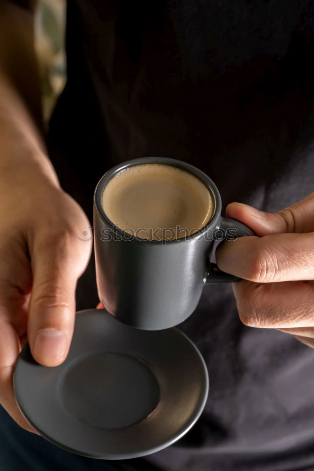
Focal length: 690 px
What's the grasp width for the gray saucer? Round it.
0.11 meters
How long would a straight line from the gray saucer at (114,390) to the cup rim at (166,162) be? Round it.
0.14 meters
Quick one: is the gray ceramic mug under 0.15 meters wide?
Yes
The cup rim at (166,162) length? Round it.
0.07 meters
I want to know how far the gray saucer is from the camera. Round it.
0.41 meters
